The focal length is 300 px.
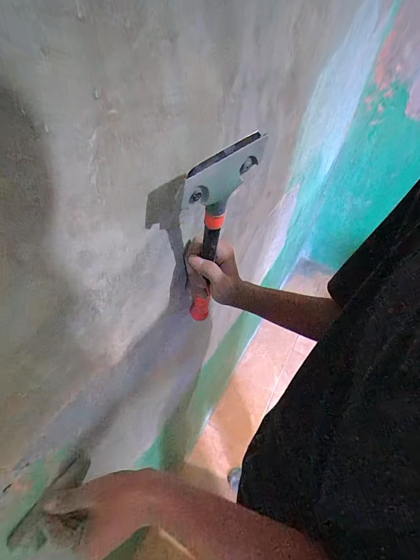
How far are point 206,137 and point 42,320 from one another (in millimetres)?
252

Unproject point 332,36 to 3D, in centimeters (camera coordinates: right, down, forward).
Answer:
(23.8, -47.1, 58.5)

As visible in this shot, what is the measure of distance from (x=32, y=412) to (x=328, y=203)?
1.82 meters

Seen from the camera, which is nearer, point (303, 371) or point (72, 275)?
point (72, 275)

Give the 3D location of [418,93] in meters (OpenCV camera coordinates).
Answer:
(0.912, -0.816, 1.321)

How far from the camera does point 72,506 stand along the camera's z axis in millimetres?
332

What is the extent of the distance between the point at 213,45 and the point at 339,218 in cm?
180.9

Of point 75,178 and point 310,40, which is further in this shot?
point 310,40

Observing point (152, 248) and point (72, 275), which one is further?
point (152, 248)

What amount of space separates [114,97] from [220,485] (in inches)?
56.61

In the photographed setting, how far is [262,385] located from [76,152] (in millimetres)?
1593

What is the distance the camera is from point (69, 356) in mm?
288

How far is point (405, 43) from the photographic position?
3.926 feet

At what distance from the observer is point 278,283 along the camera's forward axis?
2132 millimetres

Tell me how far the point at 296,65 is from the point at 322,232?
5.342 feet

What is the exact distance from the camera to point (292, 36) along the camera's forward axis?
423mm

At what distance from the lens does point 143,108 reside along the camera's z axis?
236 mm

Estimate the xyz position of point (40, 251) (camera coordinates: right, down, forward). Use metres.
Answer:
(-0.116, -0.019, 0.207)

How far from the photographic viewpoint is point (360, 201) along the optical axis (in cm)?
171.0

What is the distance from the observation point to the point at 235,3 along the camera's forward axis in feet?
0.85

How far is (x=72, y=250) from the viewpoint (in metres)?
0.23

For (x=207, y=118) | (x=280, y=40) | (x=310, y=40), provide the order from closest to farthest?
(x=207, y=118), (x=280, y=40), (x=310, y=40)

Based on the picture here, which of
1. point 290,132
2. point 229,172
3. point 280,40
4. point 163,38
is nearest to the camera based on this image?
point 163,38
